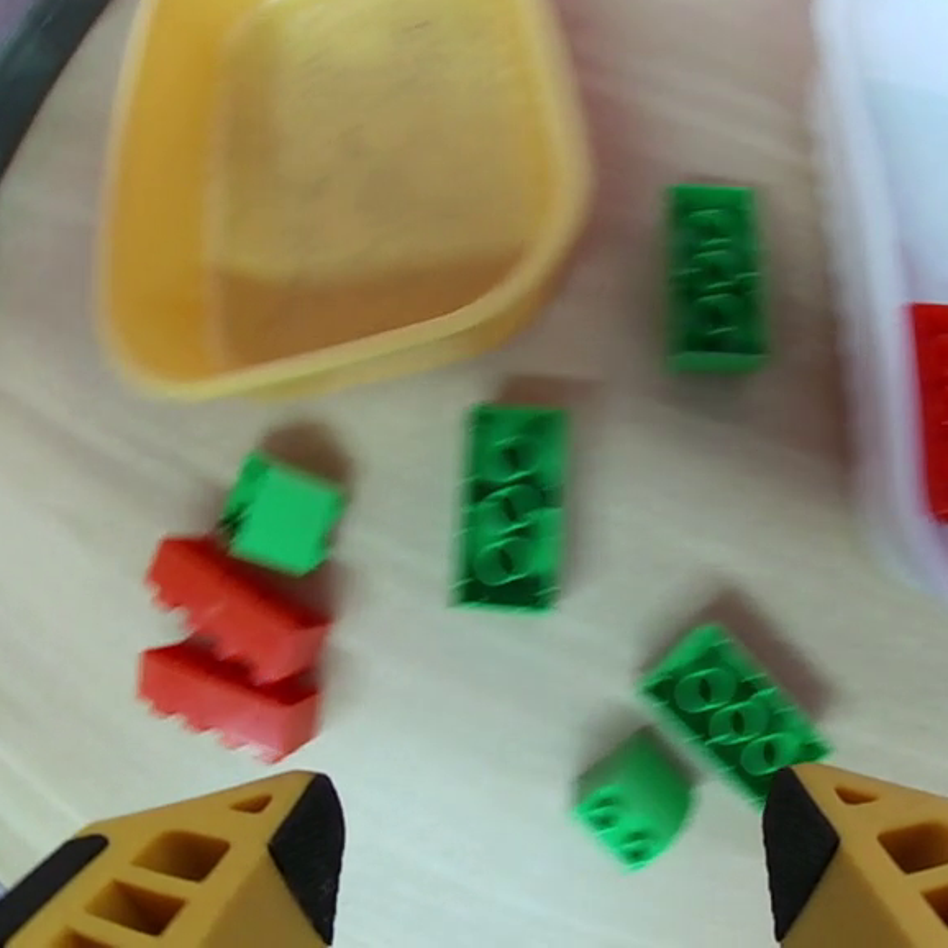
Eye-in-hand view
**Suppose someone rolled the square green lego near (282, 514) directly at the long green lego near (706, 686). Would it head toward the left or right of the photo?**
right

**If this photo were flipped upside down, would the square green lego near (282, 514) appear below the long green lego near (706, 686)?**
yes

